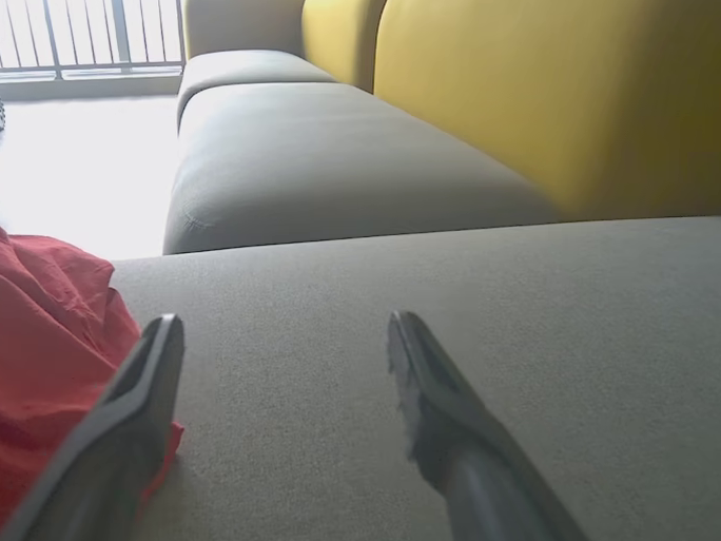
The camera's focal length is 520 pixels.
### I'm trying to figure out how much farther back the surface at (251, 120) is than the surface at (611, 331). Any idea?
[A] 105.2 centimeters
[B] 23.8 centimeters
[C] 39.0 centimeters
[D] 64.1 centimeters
[D]

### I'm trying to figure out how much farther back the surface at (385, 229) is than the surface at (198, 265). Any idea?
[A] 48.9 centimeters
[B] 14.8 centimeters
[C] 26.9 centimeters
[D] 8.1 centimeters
[C]

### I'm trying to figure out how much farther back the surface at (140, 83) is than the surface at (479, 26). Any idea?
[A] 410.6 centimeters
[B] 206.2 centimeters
[B]

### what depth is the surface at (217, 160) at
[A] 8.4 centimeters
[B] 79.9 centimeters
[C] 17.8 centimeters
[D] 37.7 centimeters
[B]

